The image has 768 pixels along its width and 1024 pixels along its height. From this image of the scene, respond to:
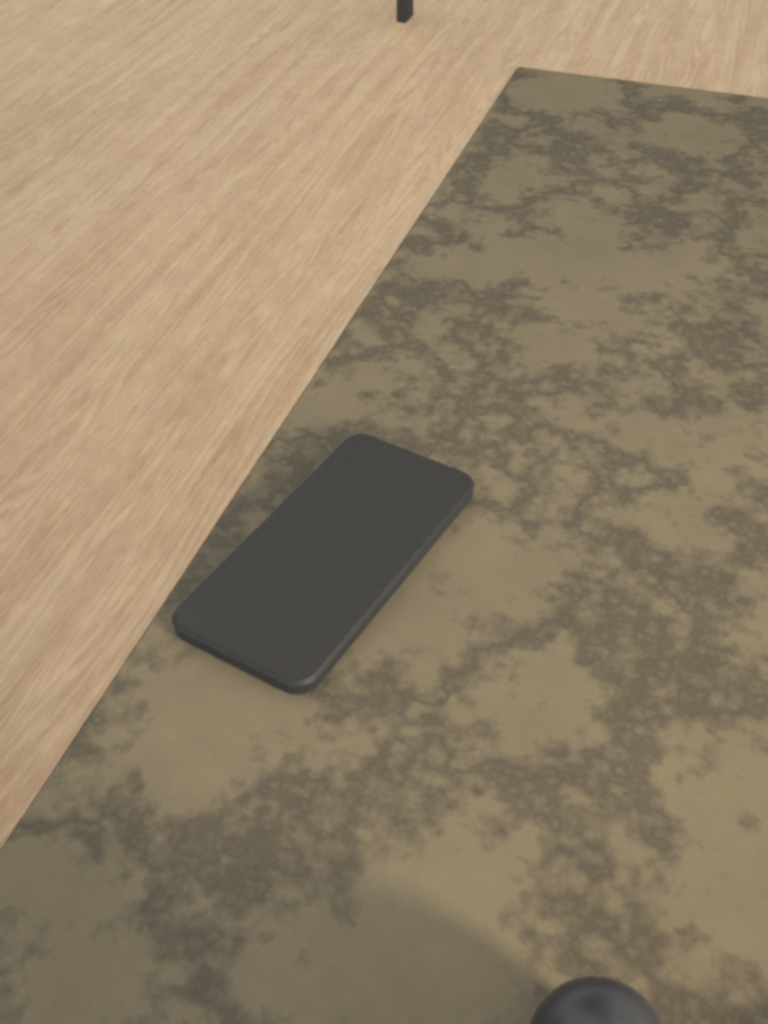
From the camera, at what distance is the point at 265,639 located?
433 mm

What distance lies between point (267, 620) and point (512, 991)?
167 millimetres

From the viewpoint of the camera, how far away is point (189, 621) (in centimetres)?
44.0

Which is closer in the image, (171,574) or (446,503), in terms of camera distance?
(446,503)

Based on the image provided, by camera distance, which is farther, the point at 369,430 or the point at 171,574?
the point at 171,574

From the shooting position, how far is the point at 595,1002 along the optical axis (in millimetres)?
300

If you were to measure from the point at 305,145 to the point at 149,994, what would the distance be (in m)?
2.67

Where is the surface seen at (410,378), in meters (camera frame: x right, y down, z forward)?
(0.014, -0.068, 0.570)

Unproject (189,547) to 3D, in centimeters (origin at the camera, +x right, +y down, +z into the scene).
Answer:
(-30.6, 5.6, 175.1)

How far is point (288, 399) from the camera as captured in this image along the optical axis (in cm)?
202.7

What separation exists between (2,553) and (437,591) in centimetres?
142.4

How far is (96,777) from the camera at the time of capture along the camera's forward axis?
0.40 meters

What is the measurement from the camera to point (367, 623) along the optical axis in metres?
0.45

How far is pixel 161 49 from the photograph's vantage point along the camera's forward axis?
3255 mm

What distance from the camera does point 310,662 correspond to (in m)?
0.42

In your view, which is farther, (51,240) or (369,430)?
(51,240)

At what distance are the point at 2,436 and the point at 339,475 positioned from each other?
159.5 cm

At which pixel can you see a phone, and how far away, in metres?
(323,563), 0.463 metres
